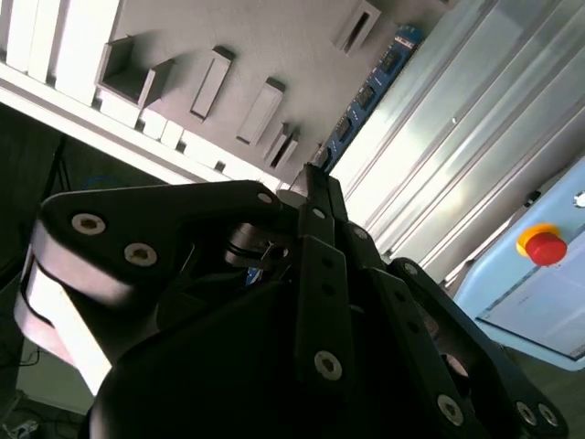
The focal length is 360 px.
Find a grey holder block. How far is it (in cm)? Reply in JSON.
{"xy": [139, 86], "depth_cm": 28.8}
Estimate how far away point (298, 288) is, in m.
0.085
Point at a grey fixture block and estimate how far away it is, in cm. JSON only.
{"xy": [352, 36], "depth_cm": 26.3}
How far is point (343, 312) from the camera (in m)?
0.083
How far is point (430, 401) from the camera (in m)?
0.068
